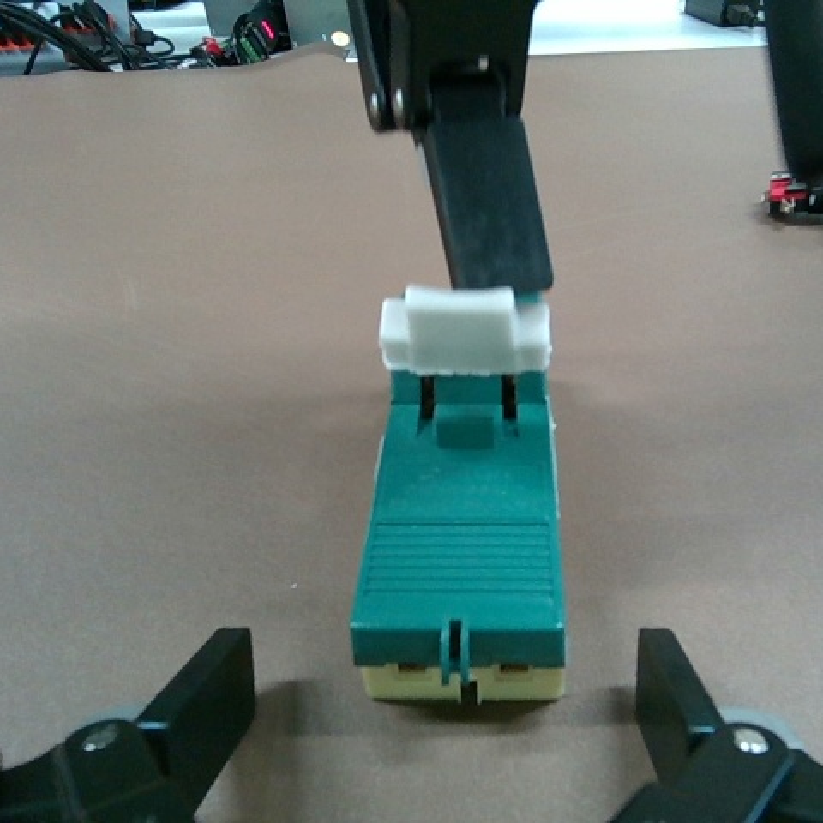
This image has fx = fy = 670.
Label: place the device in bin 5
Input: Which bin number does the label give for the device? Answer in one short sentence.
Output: The device should go in bin 5.
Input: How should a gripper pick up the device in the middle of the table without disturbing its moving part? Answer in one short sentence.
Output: Grip it gently by the two long sides of its body and keep clear of the moving part at its far end.
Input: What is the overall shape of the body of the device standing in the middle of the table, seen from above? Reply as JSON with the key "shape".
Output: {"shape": "rectangular"}
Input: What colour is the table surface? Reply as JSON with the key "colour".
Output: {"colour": "brown"}
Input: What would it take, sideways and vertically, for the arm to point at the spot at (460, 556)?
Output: Right 0.5 cm, up 3.4 cm
